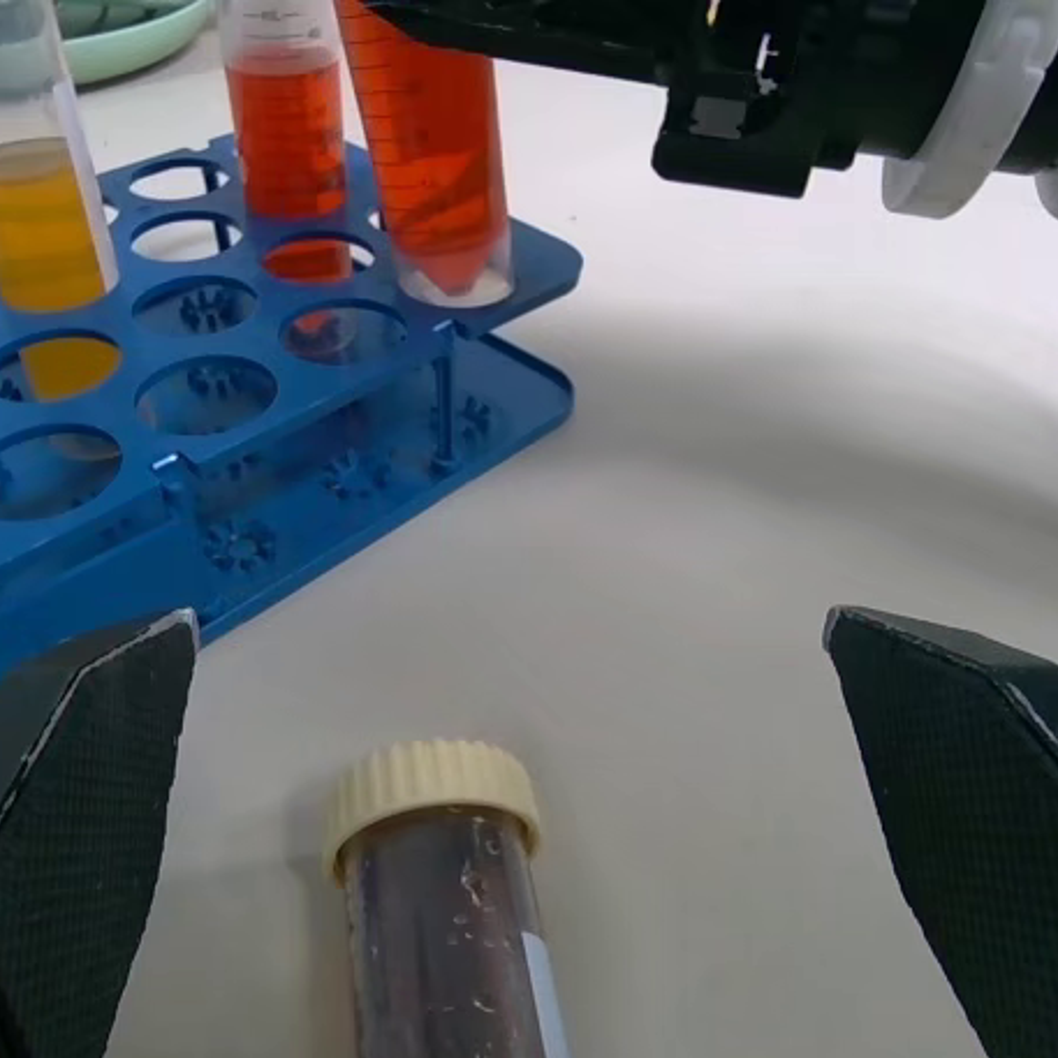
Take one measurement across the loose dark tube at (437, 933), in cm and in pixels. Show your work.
Physical size ≈ 2.7 cm
Opposite edges: (349, 945), (538, 920)
Apparent size = √((538 - 349)² + (945 - 920)²) = 191 px
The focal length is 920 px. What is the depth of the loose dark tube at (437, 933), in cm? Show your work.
Distance from the camera = focal length · physical size / apparent size = 920 · 2.7 / 191 = 13.0 cm
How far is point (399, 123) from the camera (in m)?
0.18
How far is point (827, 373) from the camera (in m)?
0.26
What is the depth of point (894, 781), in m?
0.09
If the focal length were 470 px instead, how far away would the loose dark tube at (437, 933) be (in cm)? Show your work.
Distance from the camera = focal length · physical size / apparent size = 470 · 2.7 / 191 = 6.6 cm
